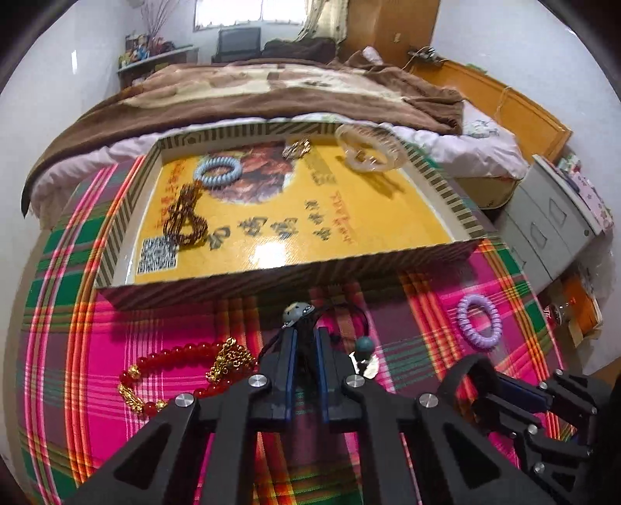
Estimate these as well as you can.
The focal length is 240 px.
Point (141, 328) — depth, in cm? Just the number.
Answer: 13.6
Find the distance between point (408, 168) and the camera. Report lengths in cm. Just the number.
Answer: 27.6
Depth estimate for the brown blanket near (271, 88), please. Report lengths in cm. Just the number.
Answer: 64.4
What distance is the striped box near (271, 279) from the camera at, in cm? Just the number.
Answer: 14.7
Need depth of the small metal brooch near (297, 150) from the camera. Report lengths in cm. Just the number.
Answer: 27.3
Tell me if point (358, 354) is beyond 7 cm from the camera.
Answer: Yes
Pick the farther one: point (483, 115) or point (440, 345).
Answer: point (483, 115)
